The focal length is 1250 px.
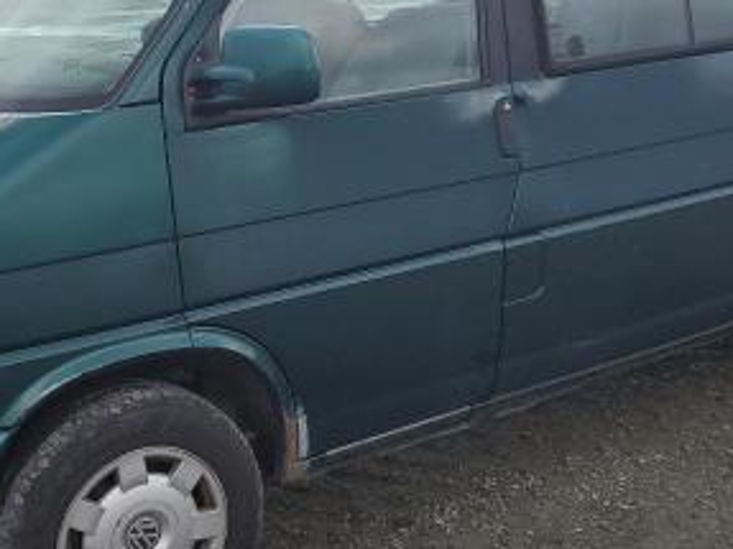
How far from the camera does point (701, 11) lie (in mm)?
4189

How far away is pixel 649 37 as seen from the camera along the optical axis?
4041 mm

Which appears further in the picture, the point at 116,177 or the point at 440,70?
the point at 440,70

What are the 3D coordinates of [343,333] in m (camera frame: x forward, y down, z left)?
(3.46, 0.16, 0.06)

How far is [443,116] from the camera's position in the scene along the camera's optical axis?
11.6 feet

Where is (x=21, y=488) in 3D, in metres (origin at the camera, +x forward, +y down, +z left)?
(2.98, 0.52, 0.83)

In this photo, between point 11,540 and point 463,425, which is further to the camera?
point 463,425

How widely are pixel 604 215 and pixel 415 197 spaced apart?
765 millimetres

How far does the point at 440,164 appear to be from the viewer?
3.54 meters

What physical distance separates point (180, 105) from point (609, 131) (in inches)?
58.0

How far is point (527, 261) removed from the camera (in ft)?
12.4

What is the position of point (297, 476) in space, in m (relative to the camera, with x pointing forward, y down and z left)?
(3.56, 0.57, 0.20)

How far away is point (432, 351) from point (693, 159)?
3.90 feet

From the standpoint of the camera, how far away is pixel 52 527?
9.90ft

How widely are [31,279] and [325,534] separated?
1.48 metres

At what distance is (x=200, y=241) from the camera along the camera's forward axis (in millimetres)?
3133

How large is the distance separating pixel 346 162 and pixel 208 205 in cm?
43

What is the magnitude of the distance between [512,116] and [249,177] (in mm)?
897

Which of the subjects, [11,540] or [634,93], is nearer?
[11,540]

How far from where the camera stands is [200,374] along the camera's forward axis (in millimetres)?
3365

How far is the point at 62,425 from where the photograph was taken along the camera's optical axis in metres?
3.03
